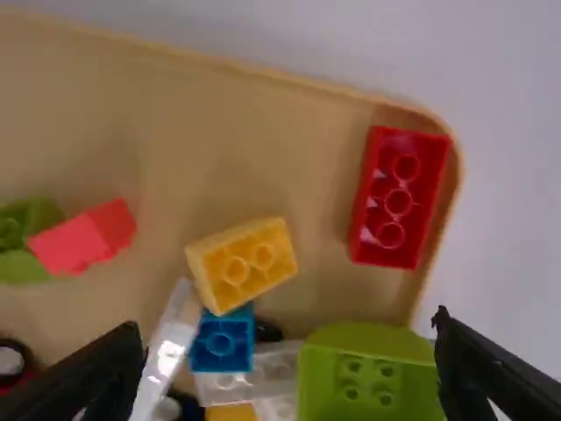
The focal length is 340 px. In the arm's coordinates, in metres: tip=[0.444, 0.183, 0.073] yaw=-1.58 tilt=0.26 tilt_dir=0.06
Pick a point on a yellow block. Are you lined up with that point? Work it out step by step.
Yellow block: pixel (241, 262)
Going straight down, the gripper lands at: (292, 248)
Offset right in the image ≈ -0.024 m
Offset up in the image ≈ -0.003 m
Image right, in the arm's axes = (cos(yaw), sin(yaw)) = (cos(-1.58), sin(-1.58)) = (-0.009, -1.000)
Image up, in the arm's axes = (-sin(yaw), cos(yaw)) = (1.000, -0.009)
Move = offset right × image right + offset up × image up = -0.024 × (-0.009, -1.000) + (-0.003) × (1.000, -0.009) = (-0.003, 0.024) m
New position = tip + move = (0.444, 0.183) + (-0.003, 0.024) = (0.441, 0.207) m
Distance to move = √((-0.003)² + 0.024²) = 0.024 m
Lined up (within 0.02 m)? 0.024 ≥ 0.02, so no
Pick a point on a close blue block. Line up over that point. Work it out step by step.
Close blue block: pixel (223, 341)
Going straight down, the gripper lands at: (292, 248)
Offset right in the image ≈ -0.036 m
Offset up in the image ≈ -0.045 m
Image right, in the arm's axes = (cos(yaw), sin(yaw)) = (cos(-1.58), sin(-1.58)) = (-0.009, -1.000)
Image up, in the arm's axes = (-sin(yaw), cos(yaw)) = (1.000, -0.009)
Move = offset right × image right + offset up × image up = -0.036 × (-0.009, -1.000) + (-0.045) × (1.000, -0.009) = (-0.045, 0.036) m
New position = tip + move = (0.444, 0.183) + (-0.045, 0.036) = (0.399, 0.219) m
Distance to move = √((-0.045)² + 0.036²) = 0.058 m
Lined up already (within 0.02 m)? 0.058 ≥ 0.02, so no
